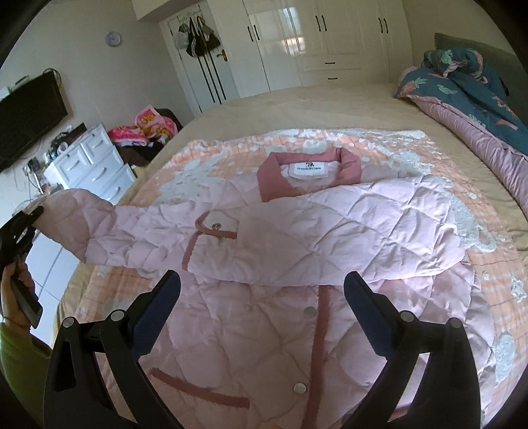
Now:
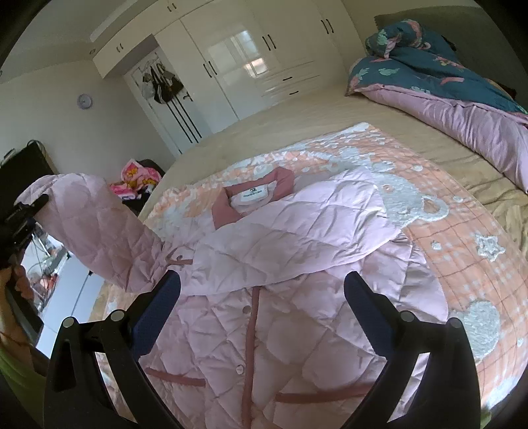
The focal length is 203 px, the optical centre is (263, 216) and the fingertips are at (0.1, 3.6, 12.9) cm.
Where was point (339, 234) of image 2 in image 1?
[423, 243]
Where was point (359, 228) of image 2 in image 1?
[439, 242]
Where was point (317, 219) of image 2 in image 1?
[400, 221]
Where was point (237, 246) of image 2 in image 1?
[304, 228]
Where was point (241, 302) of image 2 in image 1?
[305, 302]
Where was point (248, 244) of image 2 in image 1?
[321, 229]
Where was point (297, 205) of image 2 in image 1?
[376, 198]
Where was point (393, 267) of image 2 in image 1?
[463, 289]
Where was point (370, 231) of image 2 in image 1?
[449, 248]
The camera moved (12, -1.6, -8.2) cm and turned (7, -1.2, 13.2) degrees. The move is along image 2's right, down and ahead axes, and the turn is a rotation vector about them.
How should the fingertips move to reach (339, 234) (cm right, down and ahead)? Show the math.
In image 1: (423, 243)
Lens distortion: too large to triangulate
Depth by eye ≈ 29.4 cm
Right of the camera ≈ 11.7 cm
Down from the camera ≈ 2.6 cm
From the fingertips = (right, down, depth) - fingertips = (11.7, 2.6, 29.4) - (0.1, 3.6, 12.9) = (11.6, -1.0, 16.5) cm
Between the fingers? no
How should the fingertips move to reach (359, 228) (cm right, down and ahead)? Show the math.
In image 1: (439, 242)
Lens distortion: too large to triangulate
Depth by eye ≈ 28.3 cm
Right of the camera ≈ 14.7 cm
Down from the camera ≈ 1.8 cm
From the fingertips = (right, down, depth) - fingertips = (14.7, 1.8, 28.3) - (0.1, 3.6, 12.9) = (14.6, -1.8, 15.4) cm
Between the fingers? no
